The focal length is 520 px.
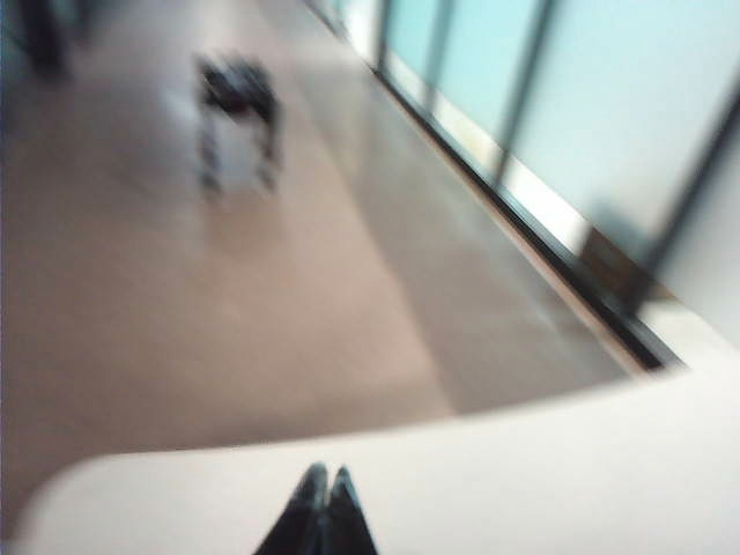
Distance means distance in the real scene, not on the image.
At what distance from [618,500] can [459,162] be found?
105.38 inches

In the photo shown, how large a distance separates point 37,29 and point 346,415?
10.576 ft

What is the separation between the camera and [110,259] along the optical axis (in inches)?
72.85

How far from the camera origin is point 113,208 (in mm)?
2127

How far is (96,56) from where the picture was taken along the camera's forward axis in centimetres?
383.6

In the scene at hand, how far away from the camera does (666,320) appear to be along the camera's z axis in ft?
6.383

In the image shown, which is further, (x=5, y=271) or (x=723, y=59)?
(x=5, y=271)

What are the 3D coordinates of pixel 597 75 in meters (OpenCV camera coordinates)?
(0.797, -0.747, 1.937)

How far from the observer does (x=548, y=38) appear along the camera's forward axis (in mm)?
2182

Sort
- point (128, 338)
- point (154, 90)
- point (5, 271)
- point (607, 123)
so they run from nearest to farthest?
point (128, 338)
point (5, 271)
point (607, 123)
point (154, 90)

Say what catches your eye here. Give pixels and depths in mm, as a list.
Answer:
- robot dog (239, 103): 2235 mm
- white table (520, 464): 448 mm

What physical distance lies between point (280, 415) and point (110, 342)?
1.857 ft

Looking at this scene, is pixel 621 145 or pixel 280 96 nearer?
pixel 621 145

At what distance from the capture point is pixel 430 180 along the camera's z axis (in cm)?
277.2

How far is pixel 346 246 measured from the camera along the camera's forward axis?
211.8 centimetres

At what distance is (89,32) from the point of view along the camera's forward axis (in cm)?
414.8

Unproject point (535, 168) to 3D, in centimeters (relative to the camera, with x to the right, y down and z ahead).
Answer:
(69.1, -49.1, 232.9)

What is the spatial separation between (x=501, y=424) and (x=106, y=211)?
6.780ft
